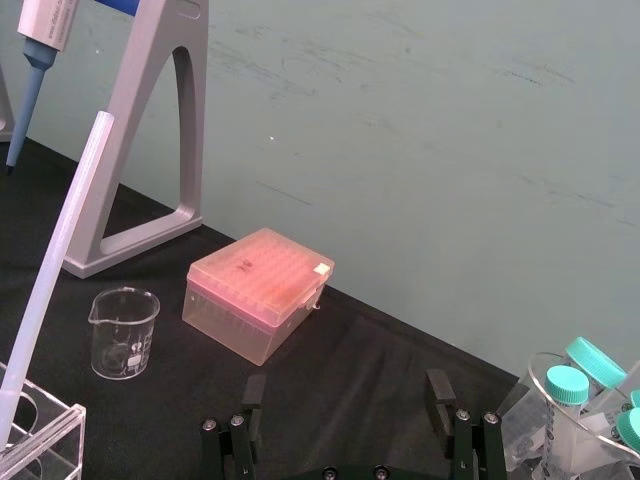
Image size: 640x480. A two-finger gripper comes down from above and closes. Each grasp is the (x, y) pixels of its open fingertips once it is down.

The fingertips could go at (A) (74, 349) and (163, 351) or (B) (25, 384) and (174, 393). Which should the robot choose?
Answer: A

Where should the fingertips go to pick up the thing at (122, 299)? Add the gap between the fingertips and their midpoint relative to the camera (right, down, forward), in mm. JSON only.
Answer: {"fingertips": [[69, 338], [170, 340]], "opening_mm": 61, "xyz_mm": [-134, 62, 260]}

